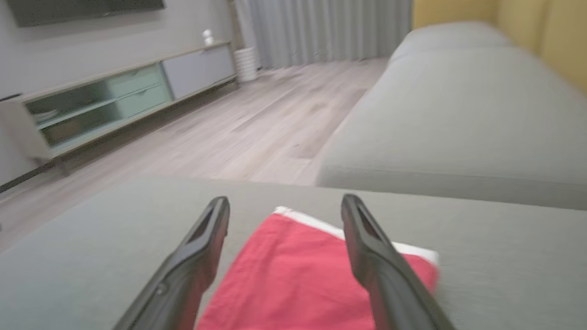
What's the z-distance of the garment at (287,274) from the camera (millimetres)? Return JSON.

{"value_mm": 224}

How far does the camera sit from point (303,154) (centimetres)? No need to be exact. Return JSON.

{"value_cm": 141}

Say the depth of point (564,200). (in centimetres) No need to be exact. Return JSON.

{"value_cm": 43}

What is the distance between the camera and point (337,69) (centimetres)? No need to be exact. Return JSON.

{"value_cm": 313}

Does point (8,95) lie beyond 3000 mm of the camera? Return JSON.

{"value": false}

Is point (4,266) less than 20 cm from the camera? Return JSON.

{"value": false}

